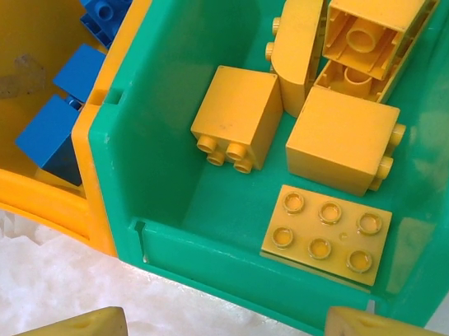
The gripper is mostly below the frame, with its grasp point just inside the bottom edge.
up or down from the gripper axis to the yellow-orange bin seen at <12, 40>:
up
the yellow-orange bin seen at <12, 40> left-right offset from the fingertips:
5 inches to the left
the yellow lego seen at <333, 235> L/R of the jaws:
right
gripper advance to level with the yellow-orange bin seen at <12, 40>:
6 inches
